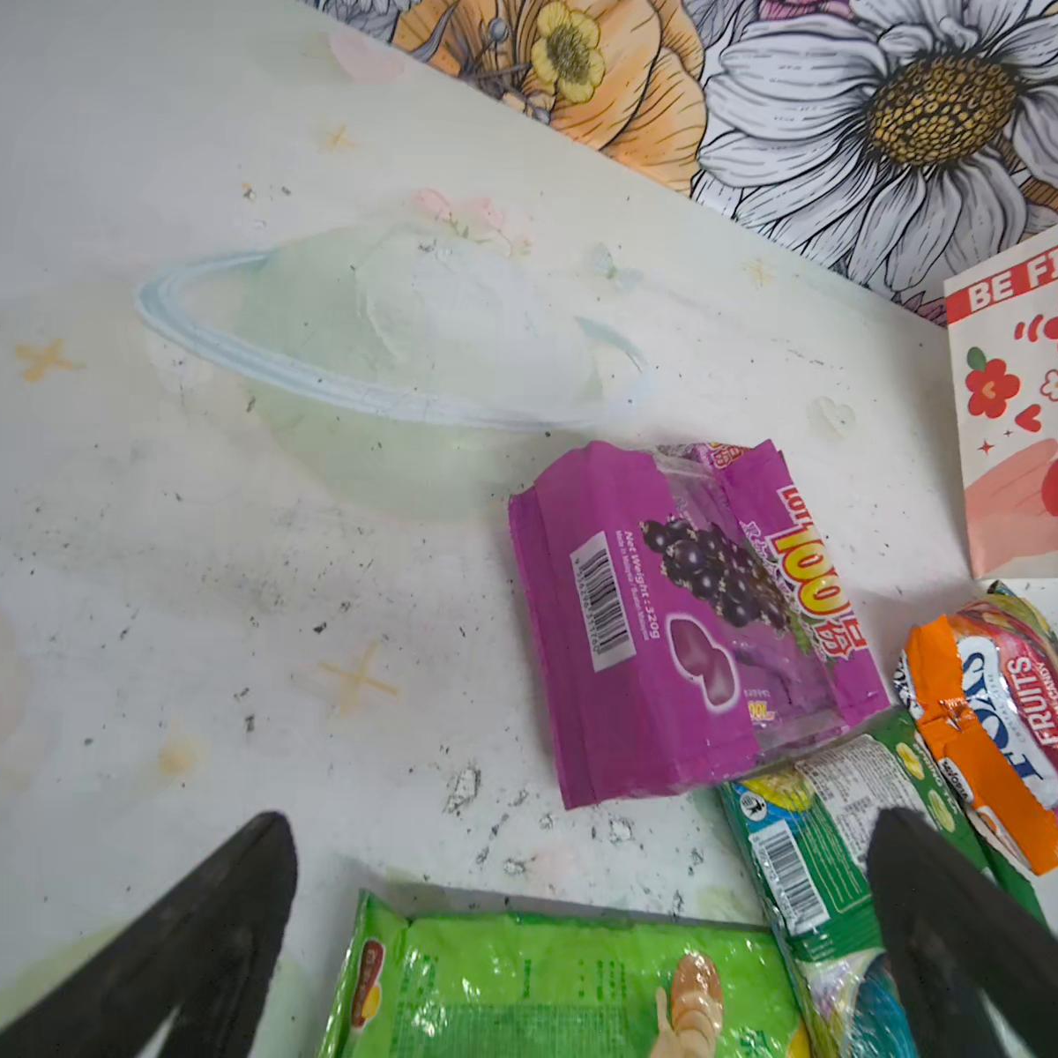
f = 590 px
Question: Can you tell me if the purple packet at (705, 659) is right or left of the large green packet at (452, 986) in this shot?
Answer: Right.

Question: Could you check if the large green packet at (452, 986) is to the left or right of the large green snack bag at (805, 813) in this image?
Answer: Left.

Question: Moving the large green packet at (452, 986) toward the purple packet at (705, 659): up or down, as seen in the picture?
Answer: Up.

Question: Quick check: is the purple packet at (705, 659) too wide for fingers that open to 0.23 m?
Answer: No.

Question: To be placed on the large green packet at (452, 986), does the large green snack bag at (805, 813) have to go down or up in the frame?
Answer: Down.

